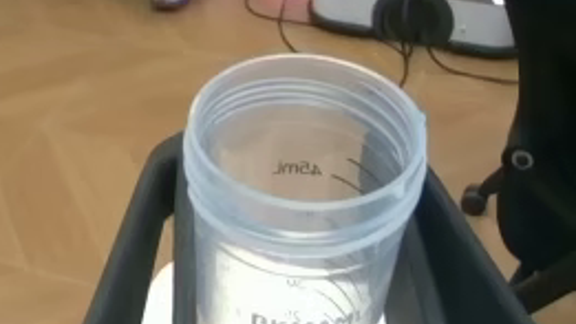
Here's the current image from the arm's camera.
In this photo, does the surface at (69, 157) lie less than 2.3 ft from the point the shot was taken from?
=> No
checking depth order, the surface at (27, 320) or the surface at (51, 9) nearer the camera?
=> The surface at (27, 320)
How far are the surface at (69, 157) and the surface at (345, 47) from each other?
=> About 2.6 ft
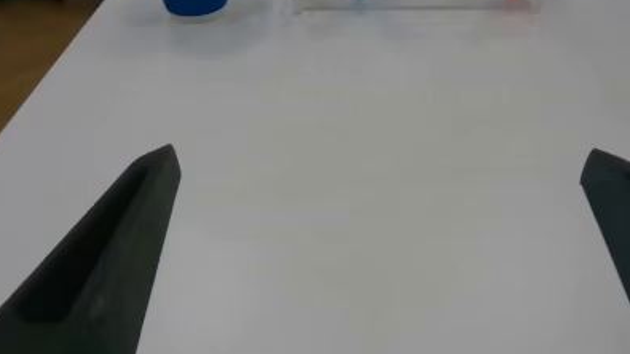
In this photo, does the surface at (107, 168) lie less than 2 ft from the point the shot was taken from?
=> Yes
checking depth order, the surface at (514, 224) or the surface at (99, 165) nearer the camera?
=> The surface at (514, 224)
How far are the surface at (514, 224) and the surface at (482, 295) from each other?
=> About 0.2 ft
